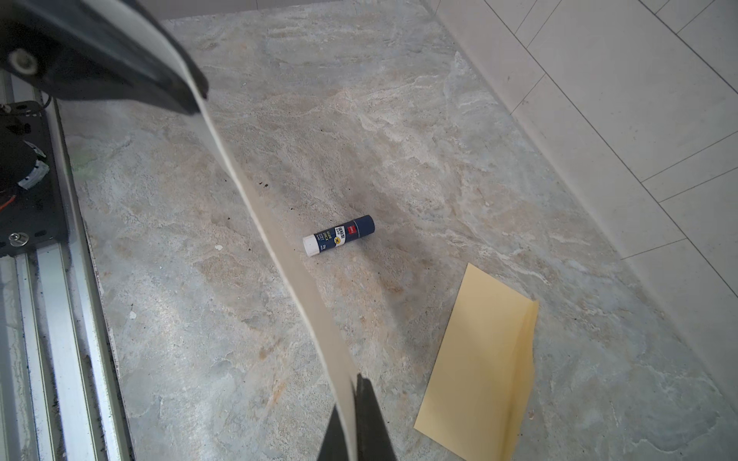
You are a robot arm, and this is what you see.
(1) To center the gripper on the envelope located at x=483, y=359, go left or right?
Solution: right
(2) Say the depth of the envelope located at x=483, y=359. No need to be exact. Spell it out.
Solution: thirty-four centimetres
